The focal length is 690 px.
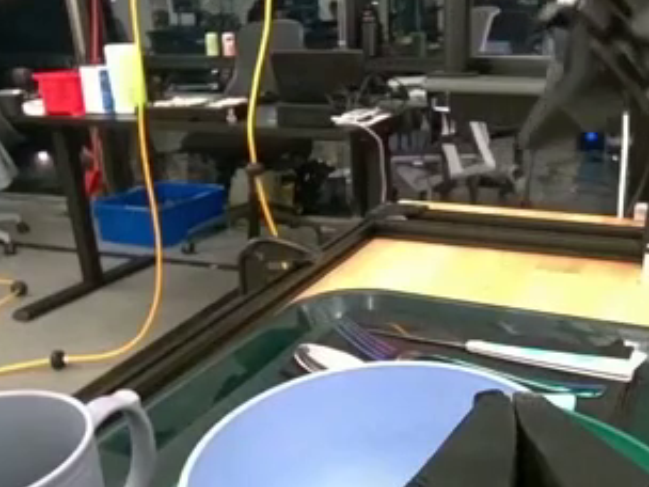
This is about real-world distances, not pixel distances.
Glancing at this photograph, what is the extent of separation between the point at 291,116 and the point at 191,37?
78.91 inches

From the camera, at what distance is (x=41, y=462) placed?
29.4 cm

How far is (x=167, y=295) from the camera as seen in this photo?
266.9 centimetres

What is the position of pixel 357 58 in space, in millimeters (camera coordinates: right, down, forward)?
(110, -556, 2153)

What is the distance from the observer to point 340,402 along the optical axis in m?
0.321

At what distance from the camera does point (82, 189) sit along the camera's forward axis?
2.795 meters

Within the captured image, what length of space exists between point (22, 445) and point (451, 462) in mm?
264

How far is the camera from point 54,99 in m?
2.286

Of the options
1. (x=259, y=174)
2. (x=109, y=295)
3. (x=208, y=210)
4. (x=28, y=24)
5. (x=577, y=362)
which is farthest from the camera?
(x=28, y=24)

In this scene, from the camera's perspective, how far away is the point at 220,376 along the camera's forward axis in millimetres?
484

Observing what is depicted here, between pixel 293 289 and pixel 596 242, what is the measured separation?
0.329m

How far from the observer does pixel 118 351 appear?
2.269m

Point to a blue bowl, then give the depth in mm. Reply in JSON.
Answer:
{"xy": [321, 477], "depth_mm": 312}

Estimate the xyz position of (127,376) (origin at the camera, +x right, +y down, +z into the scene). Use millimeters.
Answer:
(-129, 90, 478)

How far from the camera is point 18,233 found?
3404 millimetres

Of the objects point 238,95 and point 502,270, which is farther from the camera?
point 238,95

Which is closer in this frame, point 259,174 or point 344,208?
point 259,174

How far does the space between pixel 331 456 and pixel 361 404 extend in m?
0.027
